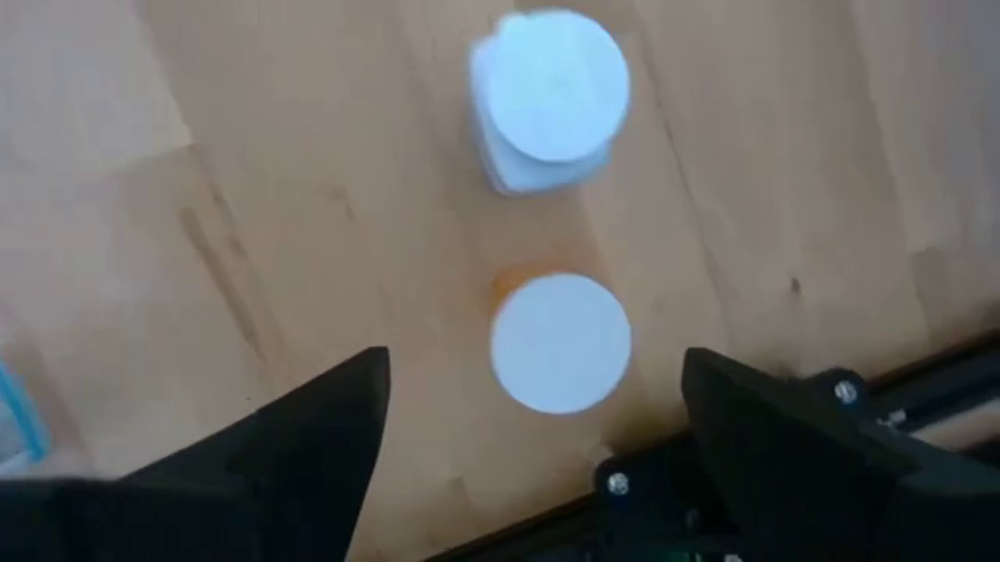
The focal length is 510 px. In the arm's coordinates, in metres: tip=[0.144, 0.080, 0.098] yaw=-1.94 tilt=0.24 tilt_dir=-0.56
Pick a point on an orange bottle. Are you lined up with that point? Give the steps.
Orange bottle: pixel (561, 342)
Going straight down, the gripper lands at: (526, 318)
Error right in the picture ≈ 0.010 m
Error up in the picture ≈ -0.008 m
Picture right, in the arm's axes = (cos(yaw), sin(yaw)) = (cos(-1.94), sin(-1.94)) = (-0.361, -0.933)
Picture up, in the arm's axes = (-sin(yaw), cos(yaw)) = (0.933, -0.361)
Move = error right * picture right + error up * picture up = 0.010 * (-0.361, -0.933) + (-0.008) * (0.933, -0.361) = (-0.011, -0.006) m
Goal = tip + move = (0.144, 0.080) + (-0.011, -0.006) = (0.133, 0.074) m
Distance to move = sqrt((-0.011)^2 + (-0.006)^2) = 0.013 m
Lined up (within 0.02 m)? 0.013 < 0.02, so yes
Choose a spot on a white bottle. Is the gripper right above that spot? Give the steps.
White bottle: pixel (549, 96)
Going straight down, the gripper lands at: (526, 318)
Error right in the picture ≈ 0.003 m
Error up in the picture ≈ 0.062 m
Picture right, in the arm's axes = (cos(yaw), sin(yaw)) = (cos(-1.94), sin(-1.94)) = (-0.361, -0.933)
Picture up, in the arm's axes = (-sin(yaw), cos(yaw)) = (0.933, -0.361)
Move = error right * picture right + error up * picture up = 0.003 * (-0.361, -0.933) + 0.062 * (0.933, -0.361) = (0.057, -0.025) m
Goal = tip + move = (0.144, 0.080) + (0.057, -0.025) = (0.201, 0.055) m
Distance to move = sqrt(0.057^2 + (-0.025)^2) = 0.062 m
Lined up (within 0.02 m)? 0.062 >= 0.02, so no
